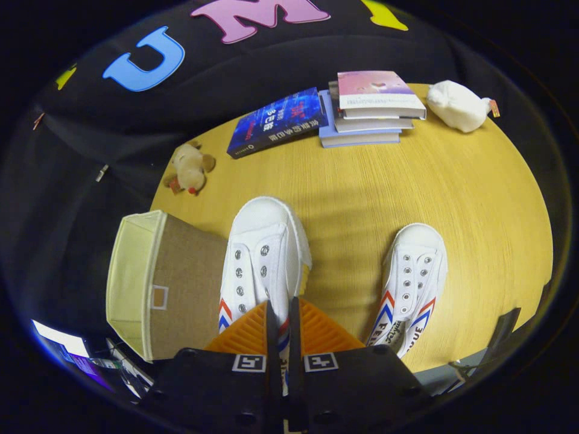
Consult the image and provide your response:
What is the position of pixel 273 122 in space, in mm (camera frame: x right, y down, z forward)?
(-37, -262, 423)

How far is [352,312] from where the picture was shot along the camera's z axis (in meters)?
0.243

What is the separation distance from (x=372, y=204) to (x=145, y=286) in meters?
0.360

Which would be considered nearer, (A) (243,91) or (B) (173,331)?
(B) (173,331)

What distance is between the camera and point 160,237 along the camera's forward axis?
8.86 inches

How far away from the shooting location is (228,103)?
1.985 ft

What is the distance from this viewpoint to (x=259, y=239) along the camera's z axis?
0.161 meters

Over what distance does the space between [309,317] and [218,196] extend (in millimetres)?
428

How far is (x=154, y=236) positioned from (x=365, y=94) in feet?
1.516

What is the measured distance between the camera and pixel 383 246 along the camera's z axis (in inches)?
10.43

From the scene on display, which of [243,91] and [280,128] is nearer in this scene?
[280,128]

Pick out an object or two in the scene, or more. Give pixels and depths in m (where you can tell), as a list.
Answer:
- small plush toy (189, 167): 0.499 m
- white soft toy (458, 105)
- blue book (280, 122): 0.407 m
- table (436, 199): 0.256 m
- storage box (159, 283): 0.209 m

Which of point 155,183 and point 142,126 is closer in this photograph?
point 142,126

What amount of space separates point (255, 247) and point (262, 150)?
0.391 metres

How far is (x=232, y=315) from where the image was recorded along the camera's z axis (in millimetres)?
139

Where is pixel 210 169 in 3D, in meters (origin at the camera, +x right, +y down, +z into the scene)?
(-0.227, -0.162, 0.528)

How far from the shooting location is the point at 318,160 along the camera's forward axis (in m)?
0.389

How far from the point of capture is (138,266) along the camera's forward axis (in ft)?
1.111
